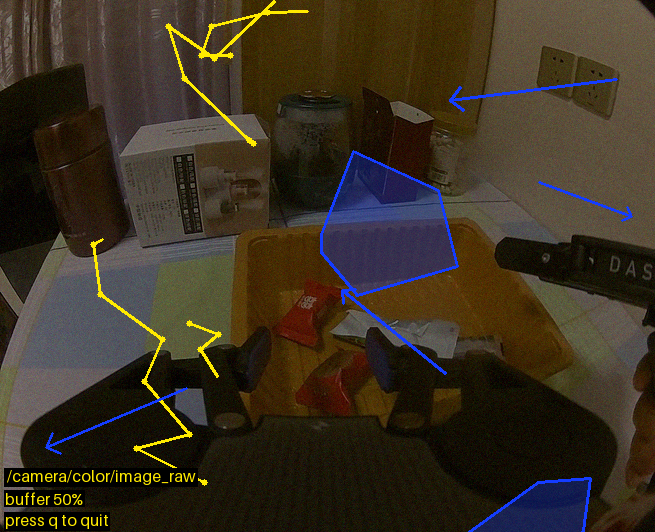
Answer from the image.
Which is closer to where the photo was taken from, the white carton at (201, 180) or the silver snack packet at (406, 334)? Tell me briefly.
Looks like the silver snack packet.
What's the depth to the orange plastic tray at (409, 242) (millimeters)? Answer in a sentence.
That's 328 millimetres.
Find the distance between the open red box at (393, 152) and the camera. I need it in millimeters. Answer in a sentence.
The camera is 424 millimetres from the open red box at (393, 152).
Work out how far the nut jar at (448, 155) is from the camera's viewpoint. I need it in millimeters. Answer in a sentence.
It's 474 millimetres away.
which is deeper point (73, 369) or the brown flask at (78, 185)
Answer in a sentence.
The brown flask at (78, 185) is further away.
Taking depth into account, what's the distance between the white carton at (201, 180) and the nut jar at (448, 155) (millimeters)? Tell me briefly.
Around 396 millimetres.
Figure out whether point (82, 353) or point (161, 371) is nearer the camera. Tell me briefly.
Going with point (161, 371).
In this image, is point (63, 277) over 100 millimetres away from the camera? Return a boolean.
true
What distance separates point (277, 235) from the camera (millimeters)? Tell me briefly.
Approximately 301 millimetres.
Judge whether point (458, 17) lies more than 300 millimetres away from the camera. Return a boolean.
true
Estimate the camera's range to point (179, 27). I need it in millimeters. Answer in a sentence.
Its depth is about 836 millimetres.
